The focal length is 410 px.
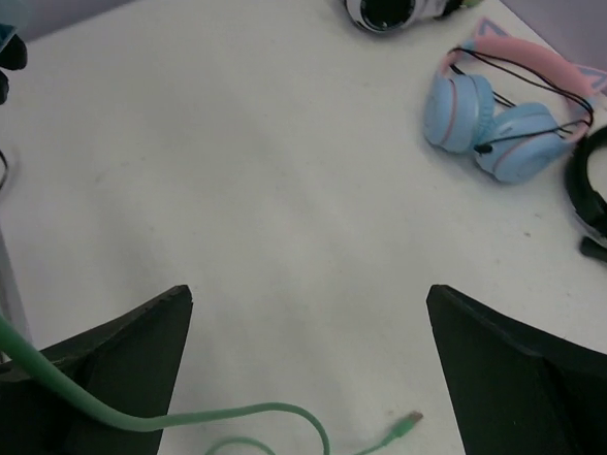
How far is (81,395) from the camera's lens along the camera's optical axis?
0.08m

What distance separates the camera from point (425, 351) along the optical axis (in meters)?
0.38

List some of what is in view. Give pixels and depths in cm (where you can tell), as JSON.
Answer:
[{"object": "plug", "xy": [407, 421], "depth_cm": 35.3}, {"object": "cable", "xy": [235, 414]}]

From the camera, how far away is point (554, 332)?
37.7 centimetres

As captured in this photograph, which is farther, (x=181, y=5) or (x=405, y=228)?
(x=181, y=5)

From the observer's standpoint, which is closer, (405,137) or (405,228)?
(405,228)

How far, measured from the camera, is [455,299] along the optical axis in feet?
0.41

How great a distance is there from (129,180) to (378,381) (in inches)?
13.60

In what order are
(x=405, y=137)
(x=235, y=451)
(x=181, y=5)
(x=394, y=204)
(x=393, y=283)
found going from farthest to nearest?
(x=181, y=5), (x=405, y=137), (x=394, y=204), (x=393, y=283), (x=235, y=451)

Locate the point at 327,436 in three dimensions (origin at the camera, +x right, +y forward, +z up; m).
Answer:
(0.021, 0.352, -0.183)

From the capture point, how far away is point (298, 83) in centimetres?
51.2

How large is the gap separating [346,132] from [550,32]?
0.993 ft

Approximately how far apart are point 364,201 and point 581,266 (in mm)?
230

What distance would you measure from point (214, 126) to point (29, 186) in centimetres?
22.2

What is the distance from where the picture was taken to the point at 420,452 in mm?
343

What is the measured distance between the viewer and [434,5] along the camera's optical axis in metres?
0.50

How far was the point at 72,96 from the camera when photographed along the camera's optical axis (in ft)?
1.71

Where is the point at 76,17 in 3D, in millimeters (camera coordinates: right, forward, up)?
(-334, 601, 310)
